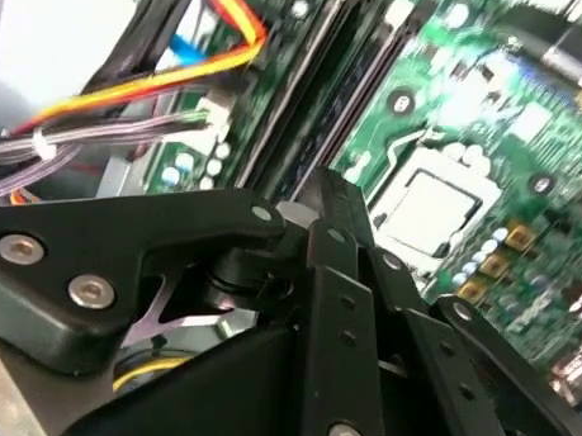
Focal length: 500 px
[request] Find the depth of the spot at x=368, y=279.
[reply] 12.0 cm
[request] Please tell me the depth of the spot at x=335, y=80 as seen from the camera.
[reply] 20.4 cm
[request] Camera-to-spot at x=421, y=352 range?
[reply] 8.9 cm
[request] Would you say the spot at x=344, y=369 lies more than 3.4 cm from where the camera is?
[reply] yes
[request] Find the depth of the spot at x=80, y=114.
[reply] 16.8 cm
